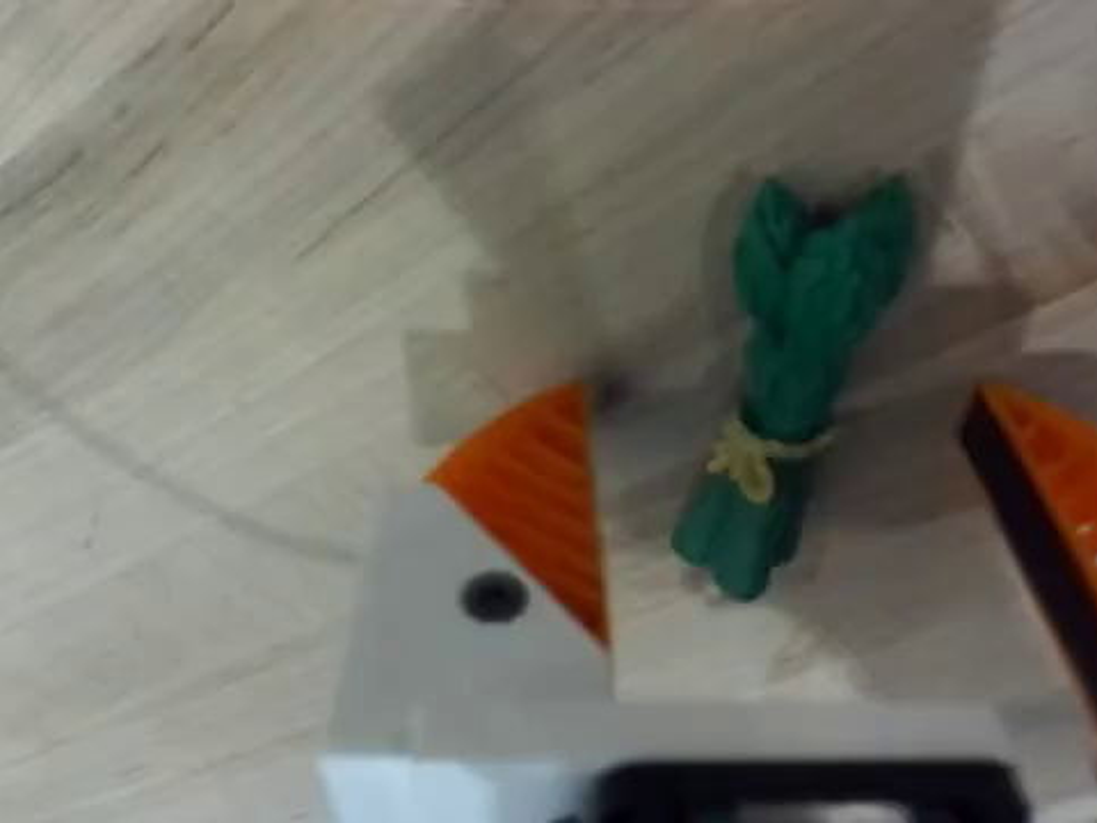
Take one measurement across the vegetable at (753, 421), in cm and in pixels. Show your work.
Physical size: about 9.5 cm
Endpoints: (694, 566), (845, 198)
Size in the image = sqrt((845 - 694)^2 + (566 - 198)^2) = 398 px
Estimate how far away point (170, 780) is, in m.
0.275
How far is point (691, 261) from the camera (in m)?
0.184
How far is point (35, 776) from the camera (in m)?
0.278
